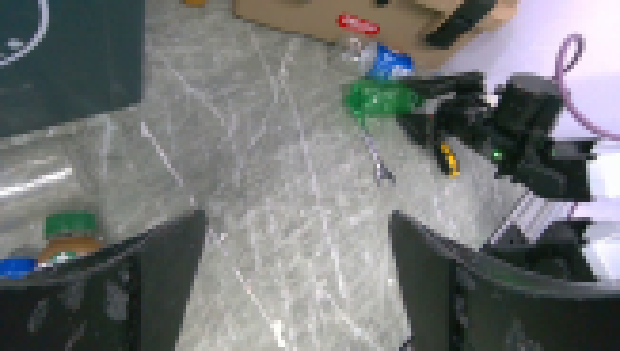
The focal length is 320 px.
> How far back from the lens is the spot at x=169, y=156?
~39.2 centimetres
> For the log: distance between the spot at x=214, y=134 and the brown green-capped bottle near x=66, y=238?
~20.5 centimetres
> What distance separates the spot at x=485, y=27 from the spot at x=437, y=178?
~25.6 centimetres
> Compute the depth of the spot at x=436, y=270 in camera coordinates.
~9.3 centimetres
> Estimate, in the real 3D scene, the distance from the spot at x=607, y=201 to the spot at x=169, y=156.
~81.3 centimetres
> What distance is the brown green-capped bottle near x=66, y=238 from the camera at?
~28.4 centimetres
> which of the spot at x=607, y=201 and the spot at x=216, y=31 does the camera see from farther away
The spot at x=607, y=201
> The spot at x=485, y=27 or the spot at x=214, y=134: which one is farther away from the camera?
The spot at x=485, y=27
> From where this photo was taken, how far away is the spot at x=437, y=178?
~56.4 centimetres
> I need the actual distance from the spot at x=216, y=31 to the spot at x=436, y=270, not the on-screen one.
~50.6 centimetres
